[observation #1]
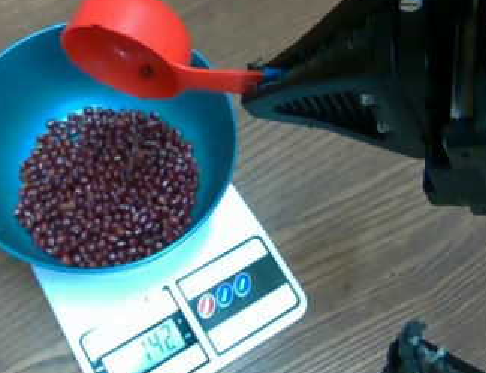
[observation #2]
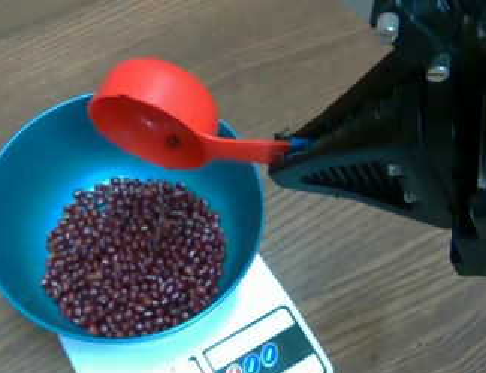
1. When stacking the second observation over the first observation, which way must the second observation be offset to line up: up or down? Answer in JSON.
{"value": "up"}
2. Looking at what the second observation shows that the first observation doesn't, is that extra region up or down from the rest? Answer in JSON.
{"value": "up"}
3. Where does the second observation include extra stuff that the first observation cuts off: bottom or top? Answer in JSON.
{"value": "top"}
